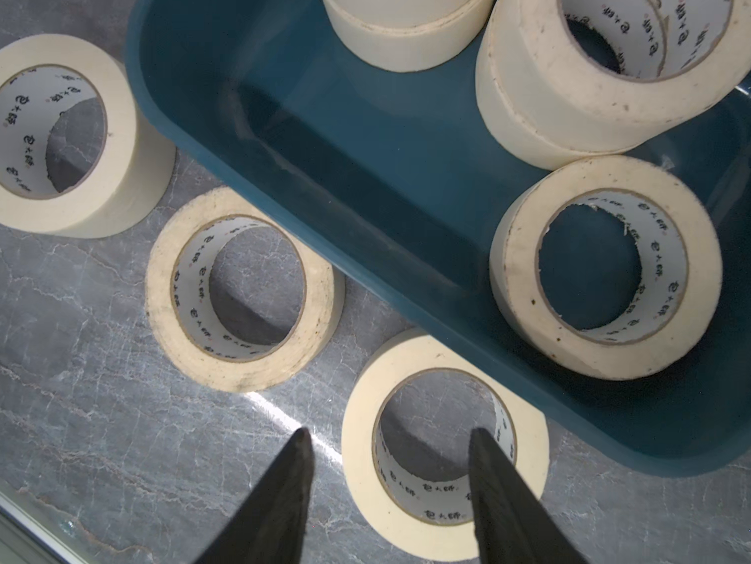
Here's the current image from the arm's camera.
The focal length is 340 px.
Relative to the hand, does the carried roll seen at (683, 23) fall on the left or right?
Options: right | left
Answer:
right
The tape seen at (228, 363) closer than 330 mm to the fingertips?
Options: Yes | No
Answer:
Yes
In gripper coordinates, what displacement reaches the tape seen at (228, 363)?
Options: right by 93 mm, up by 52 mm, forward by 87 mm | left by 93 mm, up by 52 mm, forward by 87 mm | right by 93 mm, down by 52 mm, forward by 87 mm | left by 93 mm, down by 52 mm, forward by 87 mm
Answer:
left by 93 mm, down by 52 mm, forward by 87 mm
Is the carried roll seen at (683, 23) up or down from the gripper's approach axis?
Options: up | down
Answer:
up
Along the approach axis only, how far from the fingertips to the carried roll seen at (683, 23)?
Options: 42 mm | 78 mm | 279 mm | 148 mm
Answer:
148 mm
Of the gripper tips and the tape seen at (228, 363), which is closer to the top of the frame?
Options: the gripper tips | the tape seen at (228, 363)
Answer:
the tape seen at (228, 363)
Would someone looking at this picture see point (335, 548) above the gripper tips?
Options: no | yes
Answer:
no
